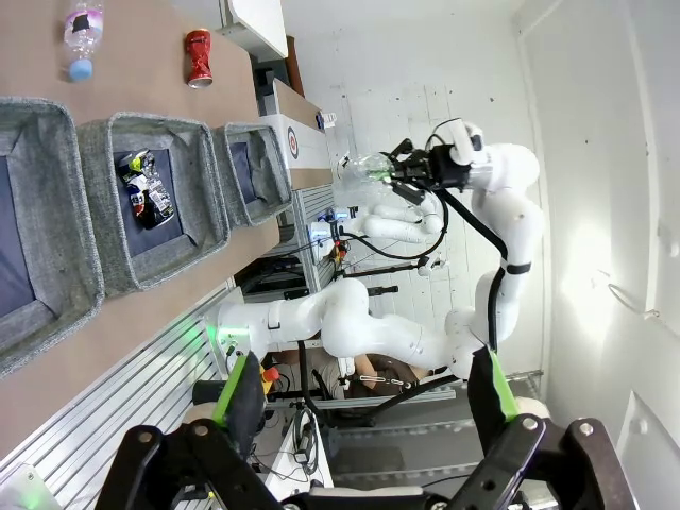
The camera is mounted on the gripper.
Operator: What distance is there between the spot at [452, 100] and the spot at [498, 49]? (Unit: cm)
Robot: approximately 75.0 centimetres
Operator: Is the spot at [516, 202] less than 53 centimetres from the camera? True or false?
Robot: false
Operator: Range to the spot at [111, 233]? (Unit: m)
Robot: approximately 0.389 metres
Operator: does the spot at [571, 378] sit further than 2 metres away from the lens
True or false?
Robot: true
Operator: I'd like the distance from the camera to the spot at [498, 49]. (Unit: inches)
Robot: approximately 124.9 inches
